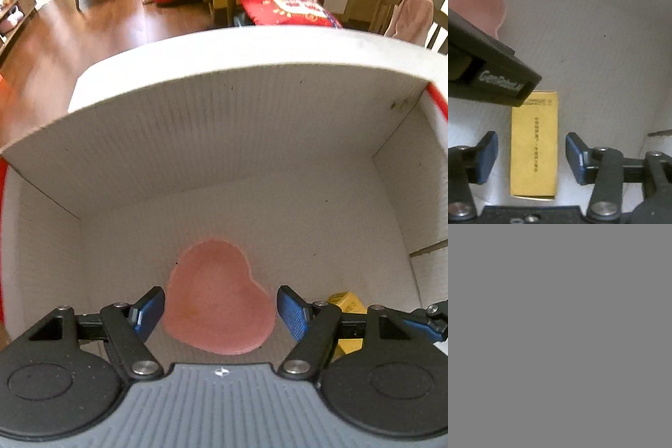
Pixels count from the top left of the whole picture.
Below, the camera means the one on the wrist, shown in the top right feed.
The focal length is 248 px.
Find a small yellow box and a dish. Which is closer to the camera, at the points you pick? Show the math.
Small yellow box: at (535, 146), depth ≈ 14.6 cm
Dish: at (481, 8), depth ≈ 19.3 cm
Depths: 14.6 < 19.3
Answer: small yellow box
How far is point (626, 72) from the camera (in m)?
0.203
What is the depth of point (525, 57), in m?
0.204
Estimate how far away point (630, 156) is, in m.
0.184
